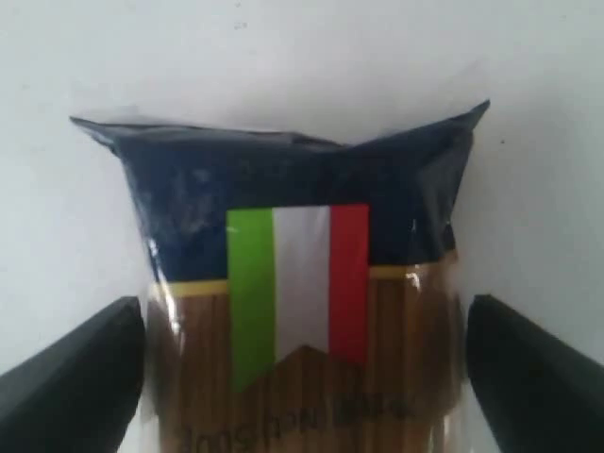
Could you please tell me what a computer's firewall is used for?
Blocking unwanted network traffic.
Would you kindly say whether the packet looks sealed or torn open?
It looks sealed.
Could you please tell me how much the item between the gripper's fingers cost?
I'm afraid the photo can't show what it cost.
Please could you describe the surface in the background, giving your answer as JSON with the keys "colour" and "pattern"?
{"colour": "whitish grey", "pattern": "plain"}
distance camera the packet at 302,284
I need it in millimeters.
96 mm
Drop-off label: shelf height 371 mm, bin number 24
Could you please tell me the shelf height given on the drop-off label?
The shelf height on the label is 371 mm.
